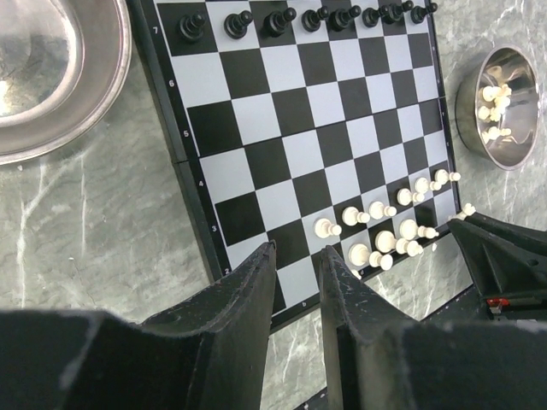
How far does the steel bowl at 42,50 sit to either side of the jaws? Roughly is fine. 14 centimetres to the left
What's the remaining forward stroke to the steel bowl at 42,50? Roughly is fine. around 11 centimetres
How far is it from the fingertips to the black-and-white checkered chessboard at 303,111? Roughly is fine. around 16 centimetres
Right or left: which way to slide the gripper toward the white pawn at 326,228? right
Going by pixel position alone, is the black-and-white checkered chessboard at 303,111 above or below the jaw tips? above
